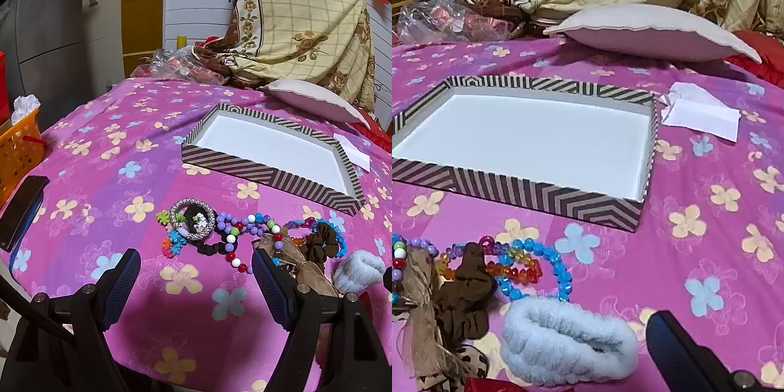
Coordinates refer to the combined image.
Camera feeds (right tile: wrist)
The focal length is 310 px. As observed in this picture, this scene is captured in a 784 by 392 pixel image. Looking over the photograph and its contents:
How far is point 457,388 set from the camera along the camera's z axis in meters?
0.149

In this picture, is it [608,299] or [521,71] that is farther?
[521,71]

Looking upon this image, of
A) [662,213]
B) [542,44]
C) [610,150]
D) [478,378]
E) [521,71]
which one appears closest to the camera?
[478,378]

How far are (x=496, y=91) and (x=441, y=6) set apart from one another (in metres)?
0.708

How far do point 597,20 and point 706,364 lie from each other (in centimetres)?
58.6

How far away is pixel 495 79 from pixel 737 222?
0.390 m

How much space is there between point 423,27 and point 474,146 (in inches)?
28.00

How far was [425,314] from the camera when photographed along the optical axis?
0.565 feet

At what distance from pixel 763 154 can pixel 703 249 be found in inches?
8.29

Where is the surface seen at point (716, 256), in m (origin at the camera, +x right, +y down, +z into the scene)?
(0.118, 0.051, 0.260)

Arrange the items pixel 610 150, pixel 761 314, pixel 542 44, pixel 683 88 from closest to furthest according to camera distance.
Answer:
pixel 761 314, pixel 610 150, pixel 683 88, pixel 542 44

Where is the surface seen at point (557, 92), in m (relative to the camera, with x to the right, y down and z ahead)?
(-0.040, -0.153, 0.443)

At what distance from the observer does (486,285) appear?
7.34 inches

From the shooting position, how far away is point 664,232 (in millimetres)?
279

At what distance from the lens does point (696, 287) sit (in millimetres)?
237

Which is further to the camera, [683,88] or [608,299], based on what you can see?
[683,88]

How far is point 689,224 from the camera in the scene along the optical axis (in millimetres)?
286

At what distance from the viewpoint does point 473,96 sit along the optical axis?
47.0 centimetres

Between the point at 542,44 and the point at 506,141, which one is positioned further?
the point at 542,44

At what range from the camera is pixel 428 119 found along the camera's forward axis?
0.415 metres

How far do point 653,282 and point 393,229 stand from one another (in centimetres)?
24.6

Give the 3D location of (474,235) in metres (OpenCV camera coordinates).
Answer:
(-0.101, 0.035, 0.263)

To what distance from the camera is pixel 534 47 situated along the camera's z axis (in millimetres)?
686
